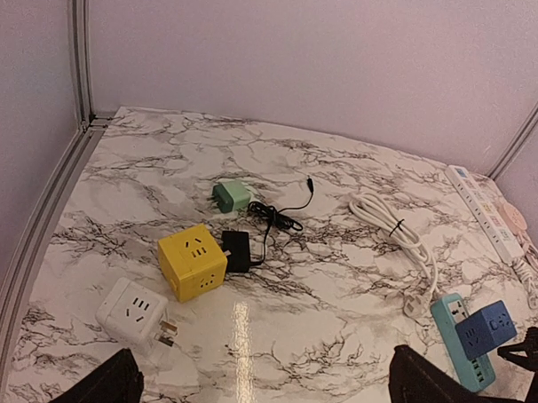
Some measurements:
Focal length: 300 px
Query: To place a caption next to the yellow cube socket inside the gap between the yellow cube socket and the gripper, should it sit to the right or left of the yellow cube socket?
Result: right
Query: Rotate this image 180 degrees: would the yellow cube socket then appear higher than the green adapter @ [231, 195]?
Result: yes
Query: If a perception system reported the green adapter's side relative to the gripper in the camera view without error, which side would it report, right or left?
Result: left
